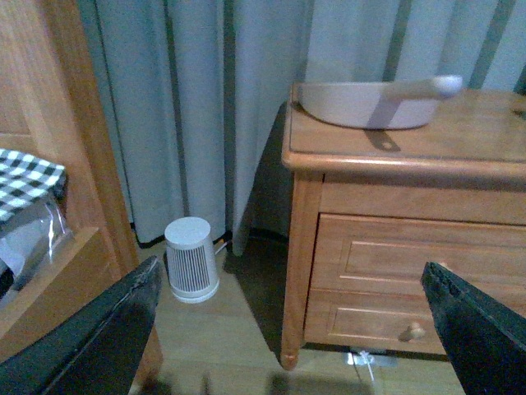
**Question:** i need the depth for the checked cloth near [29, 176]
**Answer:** It's roughly 0.377 meters from the lens.

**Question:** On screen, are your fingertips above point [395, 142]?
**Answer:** No.

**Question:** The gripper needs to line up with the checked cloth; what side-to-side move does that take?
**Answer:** Something like 0.279 meters to the left.

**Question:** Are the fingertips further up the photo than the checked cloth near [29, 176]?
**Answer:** No.

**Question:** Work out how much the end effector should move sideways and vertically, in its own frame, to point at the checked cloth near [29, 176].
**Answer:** It's 0.279 meters to the left and 0.093 meters down in the gripper's frame.

